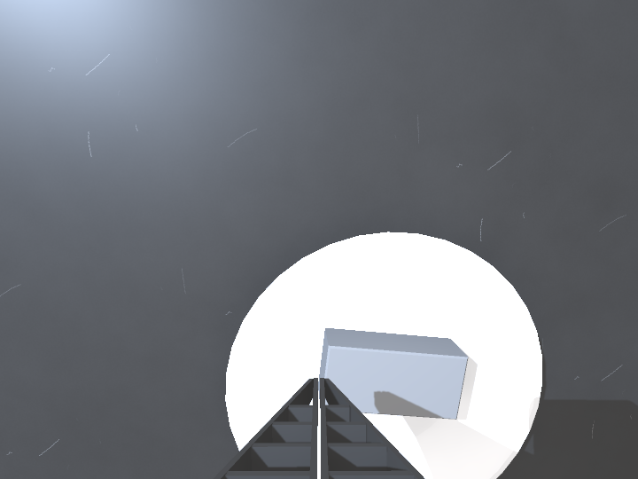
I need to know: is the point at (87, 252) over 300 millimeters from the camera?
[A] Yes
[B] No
B
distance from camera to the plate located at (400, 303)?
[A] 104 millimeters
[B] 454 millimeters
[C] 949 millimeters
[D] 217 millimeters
D
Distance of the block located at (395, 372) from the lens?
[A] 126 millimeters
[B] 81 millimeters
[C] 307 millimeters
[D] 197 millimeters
D
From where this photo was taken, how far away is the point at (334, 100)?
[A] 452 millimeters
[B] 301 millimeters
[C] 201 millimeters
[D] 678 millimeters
C
